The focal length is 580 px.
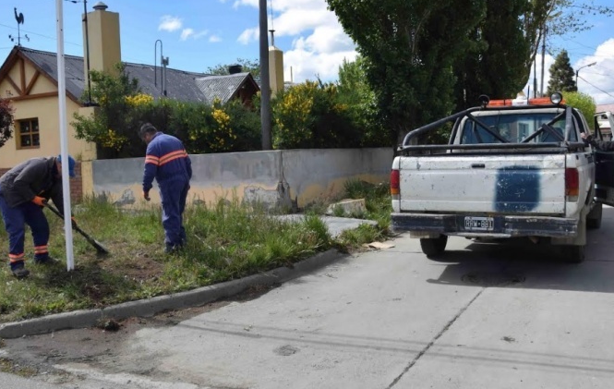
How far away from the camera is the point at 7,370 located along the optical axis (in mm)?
4603

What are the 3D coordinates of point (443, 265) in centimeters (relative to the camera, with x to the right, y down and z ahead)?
(176, 91, 744)

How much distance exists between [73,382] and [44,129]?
13.4 meters

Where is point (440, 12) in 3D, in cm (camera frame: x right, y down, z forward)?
(290, -394, 1242)

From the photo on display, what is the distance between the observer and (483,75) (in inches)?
649

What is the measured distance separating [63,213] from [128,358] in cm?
301

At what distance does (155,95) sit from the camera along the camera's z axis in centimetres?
2195

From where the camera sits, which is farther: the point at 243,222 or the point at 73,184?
the point at 73,184

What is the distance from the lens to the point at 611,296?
227 inches

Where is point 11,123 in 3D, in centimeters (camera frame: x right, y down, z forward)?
(-483, -117, 964)

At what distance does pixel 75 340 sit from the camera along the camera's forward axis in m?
5.21

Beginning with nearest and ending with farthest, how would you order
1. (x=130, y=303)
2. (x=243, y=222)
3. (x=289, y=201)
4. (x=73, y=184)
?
1. (x=130, y=303)
2. (x=243, y=222)
3. (x=289, y=201)
4. (x=73, y=184)

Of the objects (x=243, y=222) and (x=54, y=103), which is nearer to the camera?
(x=243, y=222)

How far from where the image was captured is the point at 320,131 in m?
13.3

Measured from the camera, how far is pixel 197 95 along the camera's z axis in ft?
82.1

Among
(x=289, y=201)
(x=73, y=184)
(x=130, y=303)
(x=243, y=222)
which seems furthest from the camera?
(x=73, y=184)

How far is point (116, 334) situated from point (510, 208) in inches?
165

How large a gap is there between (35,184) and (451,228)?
476 cm

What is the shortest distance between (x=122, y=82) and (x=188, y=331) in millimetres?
9712

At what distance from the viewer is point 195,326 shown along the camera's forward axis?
17.9 feet

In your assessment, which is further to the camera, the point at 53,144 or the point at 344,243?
the point at 53,144

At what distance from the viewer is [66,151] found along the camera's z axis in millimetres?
6344

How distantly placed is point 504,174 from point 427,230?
1089 mm
